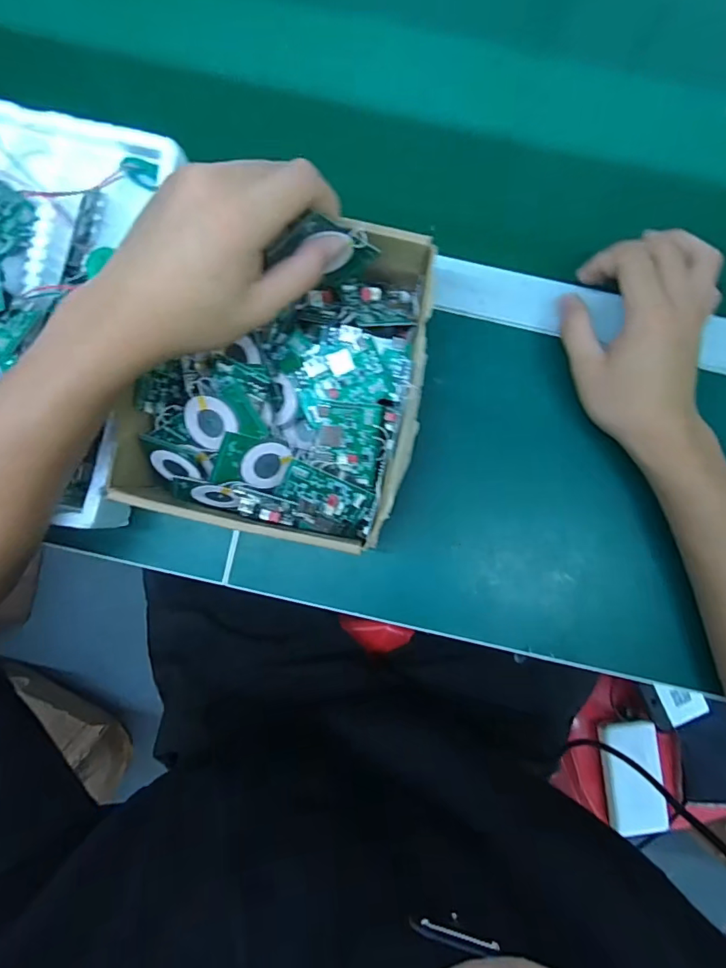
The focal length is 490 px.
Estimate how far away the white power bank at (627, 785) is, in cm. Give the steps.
Endpoints: (626, 721), (641, 837)
True span ≈ 15.6 cm
Span in the image = sqrt((641 - 626)^2 + (837 - 721)^2) = 117 px
Depth = focal length * true span / span in the image = 490 * 15.6 / 117 = 65.3 cm
